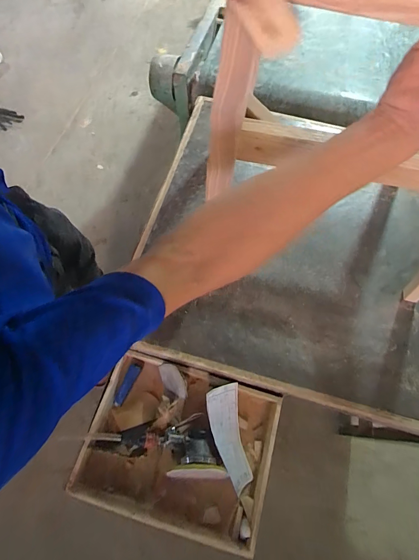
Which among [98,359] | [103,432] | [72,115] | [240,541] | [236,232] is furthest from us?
[72,115]

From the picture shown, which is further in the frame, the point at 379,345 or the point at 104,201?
the point at 104,201

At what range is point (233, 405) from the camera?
705mm

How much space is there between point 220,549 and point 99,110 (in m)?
2.055

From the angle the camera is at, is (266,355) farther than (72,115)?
No

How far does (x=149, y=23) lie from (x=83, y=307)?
272.9cm

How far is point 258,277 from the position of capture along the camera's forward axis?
2.627 ft

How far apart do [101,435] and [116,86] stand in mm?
2033

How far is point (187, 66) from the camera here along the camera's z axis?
3.607 ft

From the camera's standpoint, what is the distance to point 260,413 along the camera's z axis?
73.9 centimetres

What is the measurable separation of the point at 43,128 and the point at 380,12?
6.648 feet

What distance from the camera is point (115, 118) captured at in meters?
1.869

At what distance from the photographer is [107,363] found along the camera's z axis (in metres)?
0.282

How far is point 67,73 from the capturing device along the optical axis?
200.1cm

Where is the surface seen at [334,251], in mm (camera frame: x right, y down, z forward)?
(322, -73, 833)

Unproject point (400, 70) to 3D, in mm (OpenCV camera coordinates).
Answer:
(174, -191, 286)

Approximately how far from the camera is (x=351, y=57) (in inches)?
43.91

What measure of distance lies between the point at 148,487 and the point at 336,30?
1.572 m

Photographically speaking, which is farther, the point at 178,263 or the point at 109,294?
the point at 178,263

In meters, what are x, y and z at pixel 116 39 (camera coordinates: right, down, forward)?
(-0.631, -1.638, 2.151)

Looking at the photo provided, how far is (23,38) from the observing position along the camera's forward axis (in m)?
2.084

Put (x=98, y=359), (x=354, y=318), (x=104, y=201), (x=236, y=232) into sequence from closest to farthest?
(x=98, y=359) < (x=236, y=232) < (x=354, y=318) < (x=104, y=201)

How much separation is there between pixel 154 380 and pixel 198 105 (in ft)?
2.712
